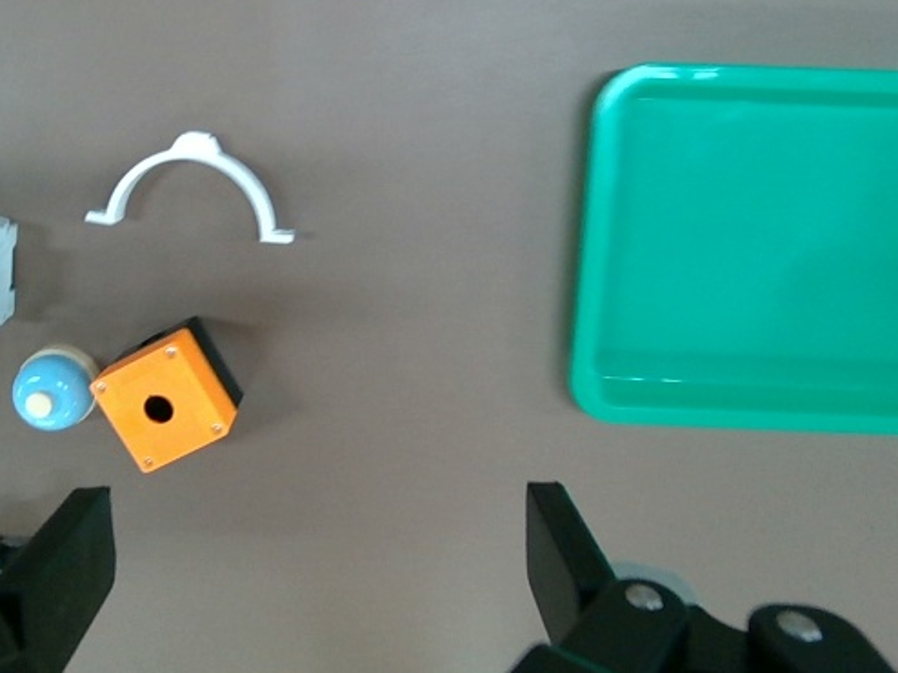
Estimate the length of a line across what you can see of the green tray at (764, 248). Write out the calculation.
Real size ≈ 26.2 cm
Edges: (756, 428), (768, 68)
Size in pixels = √((768 - 756)² + (428 - 68)²) = 360 px
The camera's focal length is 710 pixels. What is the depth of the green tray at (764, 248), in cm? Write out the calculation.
Depth = focal length · real size / size in pixels = 710 · 26.2 / 360 = 51.7 cm
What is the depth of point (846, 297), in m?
0.529
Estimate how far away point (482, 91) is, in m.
0.505
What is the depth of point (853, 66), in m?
0.494
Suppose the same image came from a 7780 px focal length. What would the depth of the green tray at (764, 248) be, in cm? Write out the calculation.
Depth = focal length · real size / size in pixels = 7780 · 26.2 / 360 = 566.2 cm
